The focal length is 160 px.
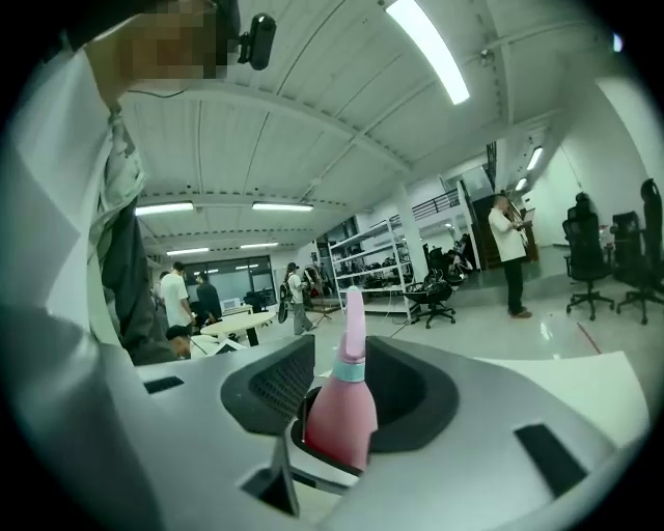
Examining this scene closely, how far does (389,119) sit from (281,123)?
1.362 metres

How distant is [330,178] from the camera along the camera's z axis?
275.8cm

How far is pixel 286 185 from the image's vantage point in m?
2.673

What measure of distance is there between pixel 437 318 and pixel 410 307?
0.549 metres

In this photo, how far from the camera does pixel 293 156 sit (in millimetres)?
1979

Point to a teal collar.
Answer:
[351, 371]

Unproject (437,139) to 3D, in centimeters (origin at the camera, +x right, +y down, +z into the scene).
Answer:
(169.8, -204.2, 194.4)

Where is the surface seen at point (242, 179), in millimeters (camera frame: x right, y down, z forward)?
(-1515, -1322, 2150)

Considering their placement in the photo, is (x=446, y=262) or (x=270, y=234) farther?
(x=270, y=234)

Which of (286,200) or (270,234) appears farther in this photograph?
(270,234)

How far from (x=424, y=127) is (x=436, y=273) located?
2231 mm

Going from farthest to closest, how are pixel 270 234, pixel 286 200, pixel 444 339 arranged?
pixel 270 234
pixel 286 200
pixel 444 339

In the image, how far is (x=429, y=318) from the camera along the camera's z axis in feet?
6.793

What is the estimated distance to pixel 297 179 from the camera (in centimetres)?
258.6

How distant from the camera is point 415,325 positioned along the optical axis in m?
2.232

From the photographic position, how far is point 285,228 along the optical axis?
15.473 feet

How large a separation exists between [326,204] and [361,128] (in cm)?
211.8

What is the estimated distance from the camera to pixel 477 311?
1.855 metres
